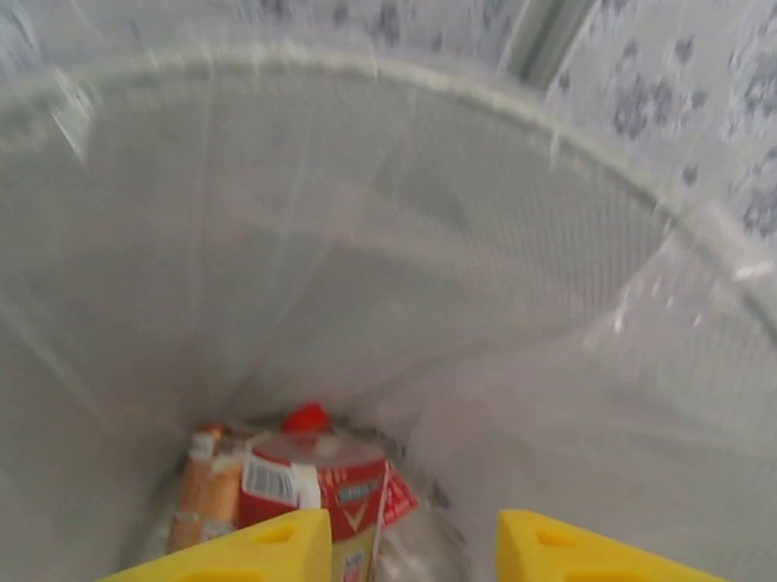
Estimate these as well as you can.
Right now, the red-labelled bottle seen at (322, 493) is 6.7 inches from the gripper tips.
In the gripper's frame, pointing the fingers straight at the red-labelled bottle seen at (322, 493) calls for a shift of 1.6 inches to the left and 4.1 inches down.
